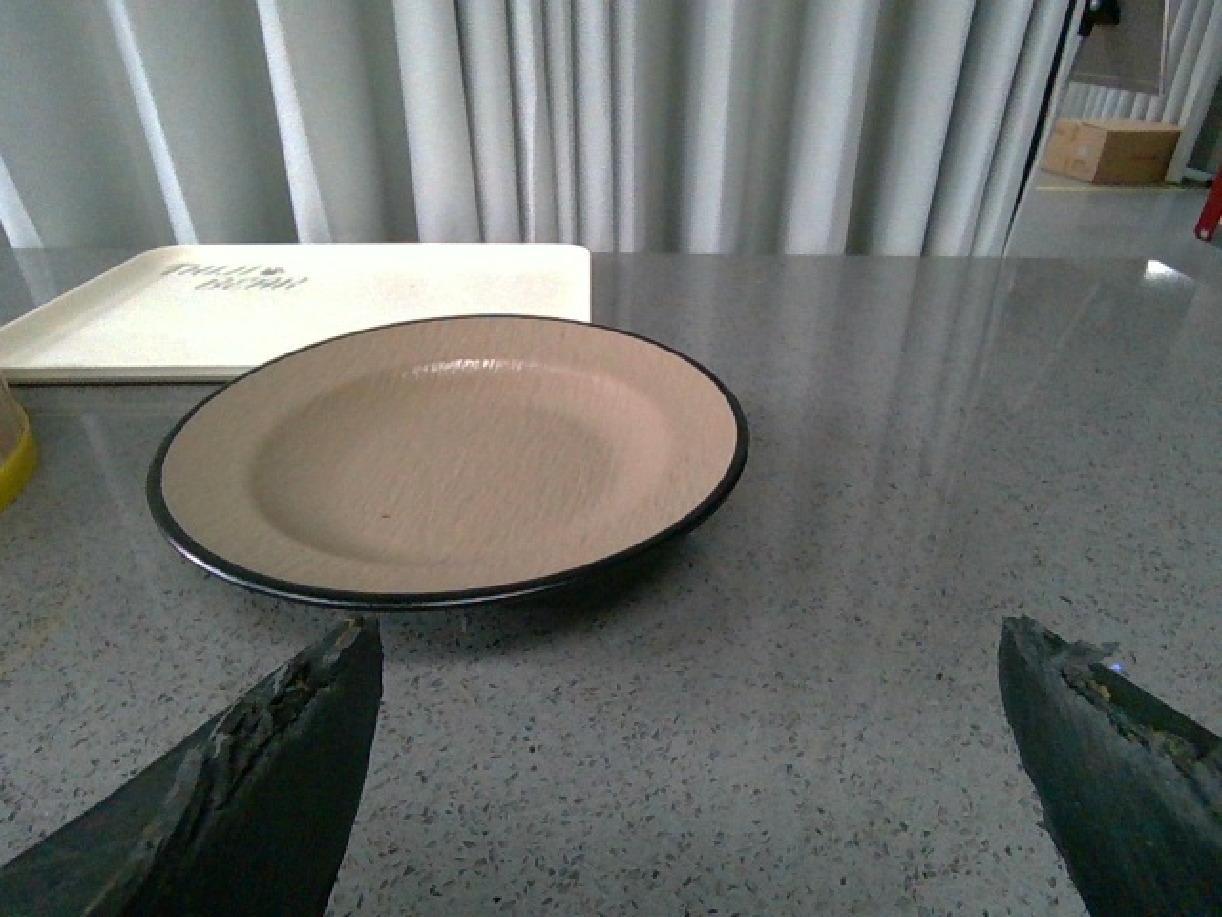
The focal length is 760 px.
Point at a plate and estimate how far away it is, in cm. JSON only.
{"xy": [440, 463], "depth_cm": 33.3}
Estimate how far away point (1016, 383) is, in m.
0.463
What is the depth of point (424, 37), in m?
0.606
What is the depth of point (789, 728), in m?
0.231
